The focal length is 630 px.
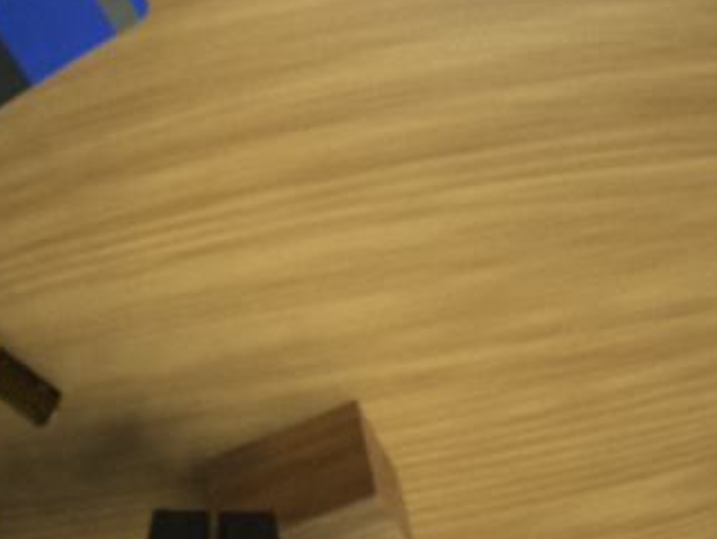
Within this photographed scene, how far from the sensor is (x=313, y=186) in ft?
0.383

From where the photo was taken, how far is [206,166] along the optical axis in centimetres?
11.1

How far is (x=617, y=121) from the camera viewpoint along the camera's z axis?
120 mm

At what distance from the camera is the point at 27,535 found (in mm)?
154

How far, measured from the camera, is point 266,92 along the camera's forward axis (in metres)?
0.106

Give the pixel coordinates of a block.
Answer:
(320, 499)

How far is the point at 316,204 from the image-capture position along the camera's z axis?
0.119m

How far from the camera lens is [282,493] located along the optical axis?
0.130 meters
